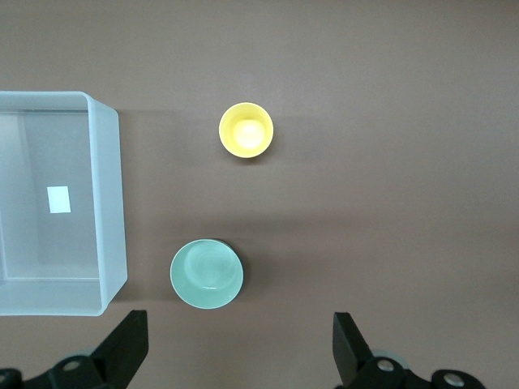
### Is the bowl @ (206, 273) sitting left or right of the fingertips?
Left

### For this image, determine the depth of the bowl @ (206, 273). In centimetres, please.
55.4 cm

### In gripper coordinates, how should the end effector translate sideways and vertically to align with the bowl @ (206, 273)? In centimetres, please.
Left: 8.9 cm, down: 10.5 cm

